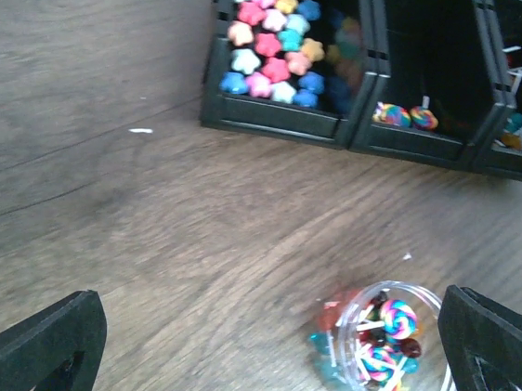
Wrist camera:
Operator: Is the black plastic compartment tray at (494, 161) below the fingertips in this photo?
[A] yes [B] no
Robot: [B] no
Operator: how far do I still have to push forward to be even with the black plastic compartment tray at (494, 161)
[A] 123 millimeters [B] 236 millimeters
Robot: [B] 236 millimeters
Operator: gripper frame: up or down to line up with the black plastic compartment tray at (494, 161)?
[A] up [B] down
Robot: [B] down
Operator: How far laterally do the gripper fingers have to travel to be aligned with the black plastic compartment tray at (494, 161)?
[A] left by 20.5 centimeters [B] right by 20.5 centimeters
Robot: [B] right by 20.5 centimeters
